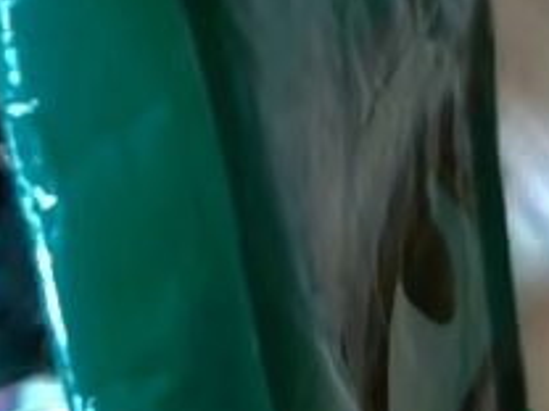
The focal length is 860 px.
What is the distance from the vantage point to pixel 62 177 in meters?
0.064

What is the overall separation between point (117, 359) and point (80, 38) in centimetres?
2.4

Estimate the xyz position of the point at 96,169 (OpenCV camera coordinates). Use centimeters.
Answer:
(-1.3, -0.3, 6.4)

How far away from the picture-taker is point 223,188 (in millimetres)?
65

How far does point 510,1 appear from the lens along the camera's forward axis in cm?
48.1

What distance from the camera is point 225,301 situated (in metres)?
0.064

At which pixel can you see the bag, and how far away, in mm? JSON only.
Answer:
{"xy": [254, 209], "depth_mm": 70}

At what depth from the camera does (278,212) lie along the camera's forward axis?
0.073 m

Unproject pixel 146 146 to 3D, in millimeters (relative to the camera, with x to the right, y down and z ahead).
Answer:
(-9, -4, 65)

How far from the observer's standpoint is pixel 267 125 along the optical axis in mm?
76

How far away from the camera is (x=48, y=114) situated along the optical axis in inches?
2.55

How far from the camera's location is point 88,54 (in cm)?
6.5
